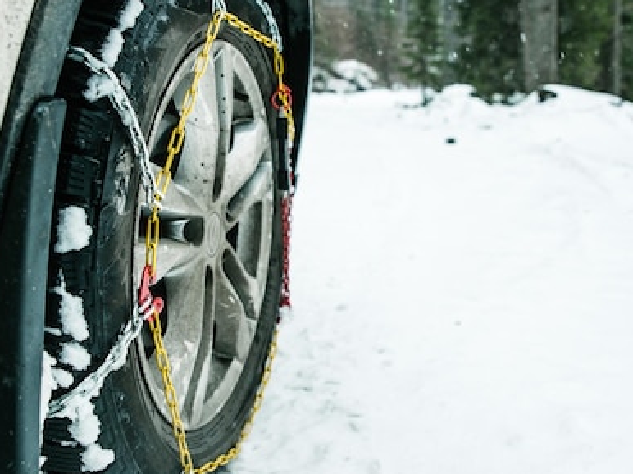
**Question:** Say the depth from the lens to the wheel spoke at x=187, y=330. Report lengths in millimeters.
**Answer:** The depth is 926 mm.

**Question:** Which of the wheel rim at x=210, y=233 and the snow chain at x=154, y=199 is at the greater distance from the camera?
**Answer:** It would be the wheel rim.

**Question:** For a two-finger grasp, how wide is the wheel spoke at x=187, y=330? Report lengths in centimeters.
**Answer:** 5.4 cm, roughly.

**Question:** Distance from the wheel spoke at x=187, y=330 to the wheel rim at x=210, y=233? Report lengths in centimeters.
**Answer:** Just about 12.9 cm.

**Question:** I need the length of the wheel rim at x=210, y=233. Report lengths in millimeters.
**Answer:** Probably 517 mm.

